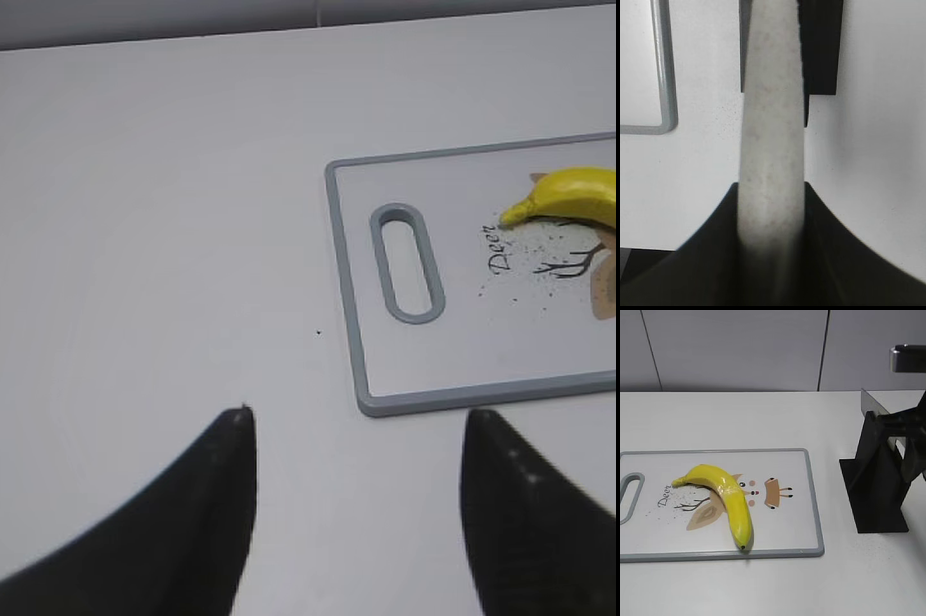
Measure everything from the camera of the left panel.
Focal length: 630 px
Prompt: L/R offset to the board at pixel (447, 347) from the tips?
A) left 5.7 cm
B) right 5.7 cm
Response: B

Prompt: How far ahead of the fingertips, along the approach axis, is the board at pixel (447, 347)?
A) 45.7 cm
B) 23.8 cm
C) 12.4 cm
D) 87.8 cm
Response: B

